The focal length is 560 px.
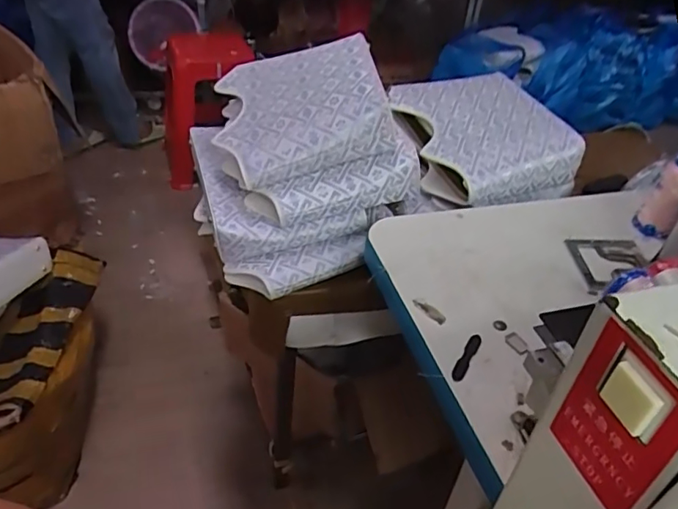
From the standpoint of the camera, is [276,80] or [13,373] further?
[13,373]

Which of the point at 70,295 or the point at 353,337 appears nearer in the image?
the point at 353,337

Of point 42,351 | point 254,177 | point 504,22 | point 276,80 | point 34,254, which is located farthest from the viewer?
point 504,22

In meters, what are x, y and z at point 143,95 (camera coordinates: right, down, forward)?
(-0.844, -0.684, 2.419)

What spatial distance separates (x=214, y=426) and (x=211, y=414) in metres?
0.035

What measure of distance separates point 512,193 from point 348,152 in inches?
11.37

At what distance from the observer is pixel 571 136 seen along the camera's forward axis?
0.932m

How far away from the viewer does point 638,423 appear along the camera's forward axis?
0.146 meters

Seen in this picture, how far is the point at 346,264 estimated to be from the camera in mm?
843

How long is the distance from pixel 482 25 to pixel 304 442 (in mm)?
2191

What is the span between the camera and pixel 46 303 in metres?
1.282

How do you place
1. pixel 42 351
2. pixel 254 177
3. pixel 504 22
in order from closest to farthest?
pixel 254 177, pixel 42 351, pixel 504 22

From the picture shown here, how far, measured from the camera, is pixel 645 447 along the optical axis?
14.9 centimetres

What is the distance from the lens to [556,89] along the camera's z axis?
2.493m

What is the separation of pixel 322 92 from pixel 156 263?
1057 millimetres

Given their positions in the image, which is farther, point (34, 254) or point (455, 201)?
point (34, 254)

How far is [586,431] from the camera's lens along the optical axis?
171 millimetres

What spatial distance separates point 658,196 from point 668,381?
78.5 cm

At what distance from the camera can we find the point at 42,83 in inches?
55.64

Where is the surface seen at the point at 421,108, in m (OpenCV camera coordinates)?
(0.147, -0.258, 0.994)

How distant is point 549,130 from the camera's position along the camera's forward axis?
36.92 inches

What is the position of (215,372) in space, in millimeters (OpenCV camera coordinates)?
(-318, 306, 1449)
